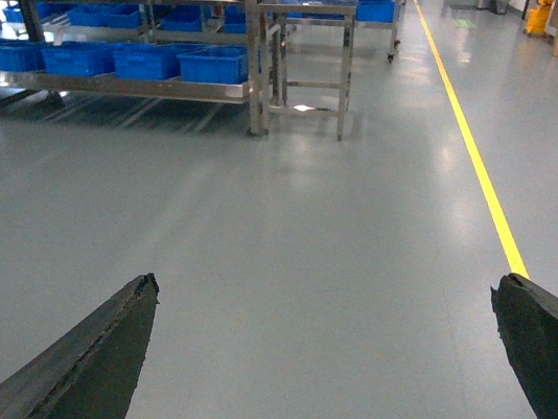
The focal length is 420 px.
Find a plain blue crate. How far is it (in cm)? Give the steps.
Location: (213, 65)
Edge pixels: (181, 64), (248, 64)
Size in the image = 248 - 181 = 67 px
Physical size ≈ 38.7 cm
Depth = focal length * physical size / size in the image = 420 * 38.7 / 67 = 242.6 cm
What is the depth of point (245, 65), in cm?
251.2
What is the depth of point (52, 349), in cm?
7.3
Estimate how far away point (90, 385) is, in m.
0.072
